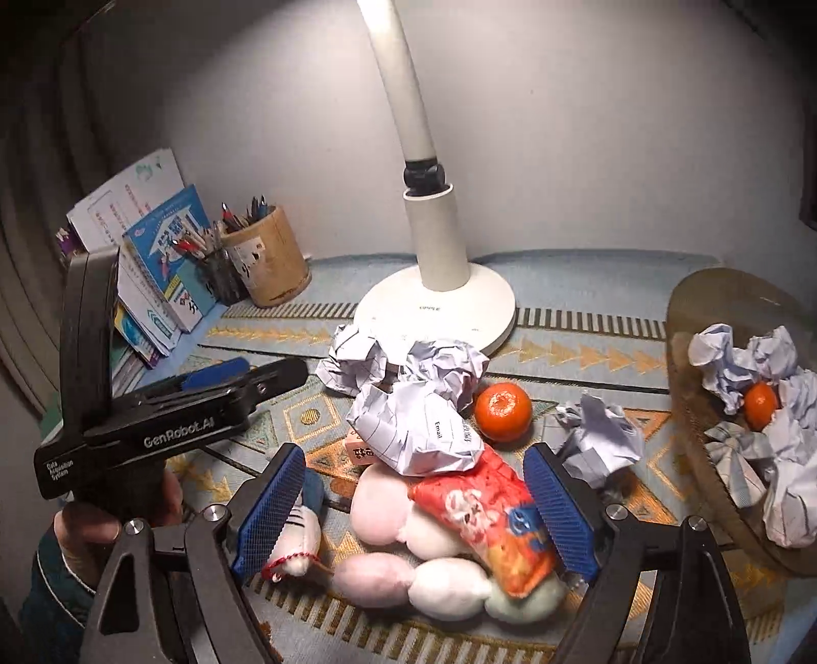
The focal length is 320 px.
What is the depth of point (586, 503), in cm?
7.4
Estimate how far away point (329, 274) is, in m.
0.423
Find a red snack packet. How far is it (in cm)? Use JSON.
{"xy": [486, 503], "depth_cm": 12.9}
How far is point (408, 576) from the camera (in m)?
0.121
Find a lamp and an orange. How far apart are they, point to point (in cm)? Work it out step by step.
Lamp: at (447, 296), depth ≈ 30.4 cm
Orange: at (503, 411), depth ≈ 19.3 cm
Difference across the image ≈ 9.9 cm
Depth difference = 30.4 - 19.3 = 11.1 cm
Straight-line distance = √(difference across the image² + depth difference²) = √(9.9² + 11.1²) = 14.9 cm
